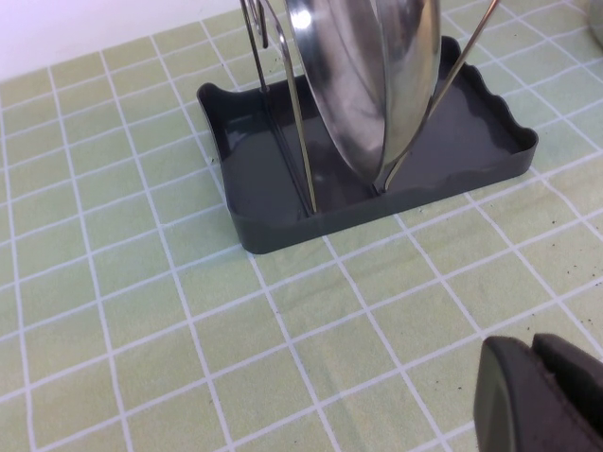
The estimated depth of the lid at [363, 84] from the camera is 37 cm.
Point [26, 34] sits 53 cm from the camera.
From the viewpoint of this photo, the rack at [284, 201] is 41 cm away.
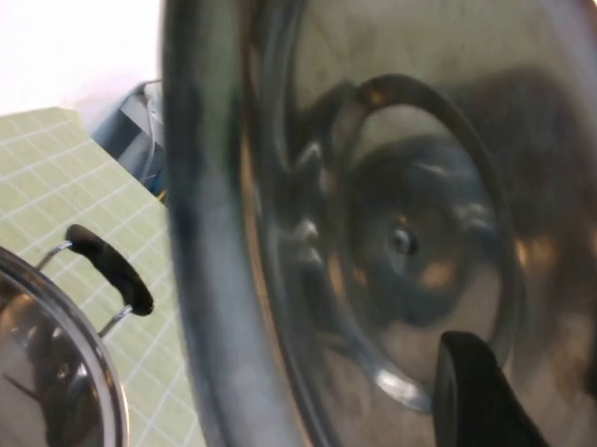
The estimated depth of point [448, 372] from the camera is 10 cm.
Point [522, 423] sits 8 cm from the camera.
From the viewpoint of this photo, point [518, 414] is 8 cm away.
